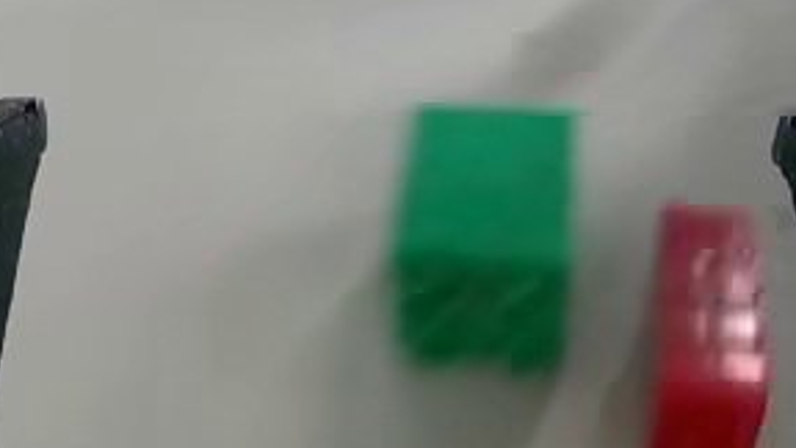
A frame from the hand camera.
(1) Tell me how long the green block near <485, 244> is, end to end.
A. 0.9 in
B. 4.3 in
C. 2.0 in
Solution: C
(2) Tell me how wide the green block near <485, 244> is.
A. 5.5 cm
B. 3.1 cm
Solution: B
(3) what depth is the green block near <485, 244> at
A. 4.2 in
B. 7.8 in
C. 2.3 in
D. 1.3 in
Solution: B
